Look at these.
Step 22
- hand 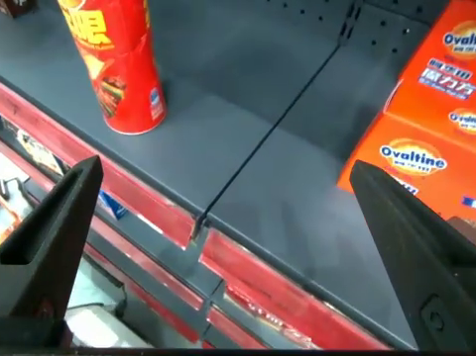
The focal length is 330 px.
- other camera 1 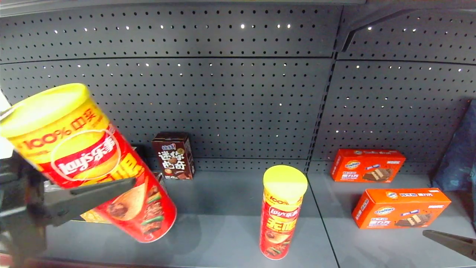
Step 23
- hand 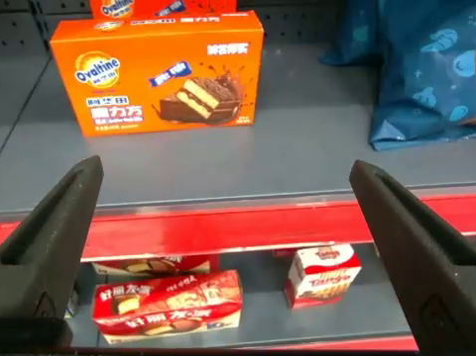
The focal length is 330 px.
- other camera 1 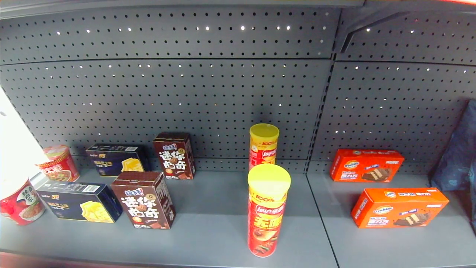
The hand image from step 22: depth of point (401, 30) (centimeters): 37.7
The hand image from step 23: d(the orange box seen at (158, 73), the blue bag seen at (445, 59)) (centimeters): 24.4
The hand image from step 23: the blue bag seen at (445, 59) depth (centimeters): 28.7
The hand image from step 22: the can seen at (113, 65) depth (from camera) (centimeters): 25.2
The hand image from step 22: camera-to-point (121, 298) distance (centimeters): 107.0
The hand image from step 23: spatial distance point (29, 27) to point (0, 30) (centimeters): 4.0
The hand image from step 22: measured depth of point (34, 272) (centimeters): 6.8
